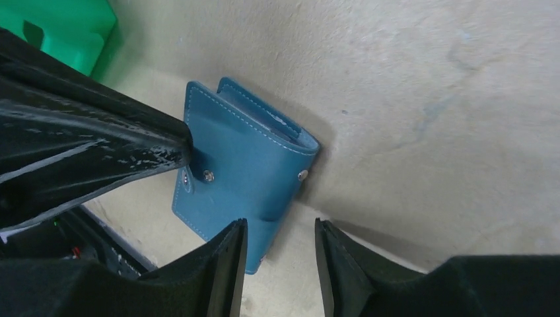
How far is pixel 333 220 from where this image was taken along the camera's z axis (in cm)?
15.8

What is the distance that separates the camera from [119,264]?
35.0 centimetres

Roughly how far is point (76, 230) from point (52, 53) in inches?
11.59

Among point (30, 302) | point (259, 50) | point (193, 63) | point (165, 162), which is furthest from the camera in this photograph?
point (193, 63)

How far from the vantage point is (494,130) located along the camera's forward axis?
4.09 inches

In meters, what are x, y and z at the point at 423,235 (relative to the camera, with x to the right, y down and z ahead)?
(0.064, 0.034, 0.132)

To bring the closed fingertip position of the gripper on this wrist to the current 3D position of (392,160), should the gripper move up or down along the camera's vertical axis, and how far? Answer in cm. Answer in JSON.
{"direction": "up", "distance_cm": 2.7}

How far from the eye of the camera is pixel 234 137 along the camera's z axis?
153mm

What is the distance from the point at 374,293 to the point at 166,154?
102 mm

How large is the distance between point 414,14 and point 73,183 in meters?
0.156

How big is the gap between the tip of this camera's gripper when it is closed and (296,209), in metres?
0.025

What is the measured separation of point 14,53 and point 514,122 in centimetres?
18.0

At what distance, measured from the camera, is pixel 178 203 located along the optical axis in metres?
0.203

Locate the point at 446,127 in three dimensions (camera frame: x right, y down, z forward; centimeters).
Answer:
(6.4, -1.4, 11.3)

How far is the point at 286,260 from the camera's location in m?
0.191

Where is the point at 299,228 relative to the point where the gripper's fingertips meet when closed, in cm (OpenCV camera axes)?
(1.0, 1.4, 2.6)

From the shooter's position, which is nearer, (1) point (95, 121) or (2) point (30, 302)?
(2) point (30, 302)

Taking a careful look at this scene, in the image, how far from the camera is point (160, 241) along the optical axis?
11.33 inches

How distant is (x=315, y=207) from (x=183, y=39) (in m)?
0.131

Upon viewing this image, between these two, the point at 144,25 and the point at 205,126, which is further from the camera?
the point at 144,25

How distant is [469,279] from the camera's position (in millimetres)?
36

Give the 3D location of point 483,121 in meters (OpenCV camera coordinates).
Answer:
(0.073, -0.015, 0.105)

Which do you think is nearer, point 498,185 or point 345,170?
point 498,185

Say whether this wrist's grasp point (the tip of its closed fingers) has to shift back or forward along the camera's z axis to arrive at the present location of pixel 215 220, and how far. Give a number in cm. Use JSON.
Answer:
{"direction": "forward", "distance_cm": 3.7}

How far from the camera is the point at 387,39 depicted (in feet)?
0.375

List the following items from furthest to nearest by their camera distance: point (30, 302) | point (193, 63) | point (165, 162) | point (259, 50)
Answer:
point (193, 63) > point (259, 50) > point (165, 162) > point (30, 302)

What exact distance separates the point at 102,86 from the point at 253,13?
0.259ft
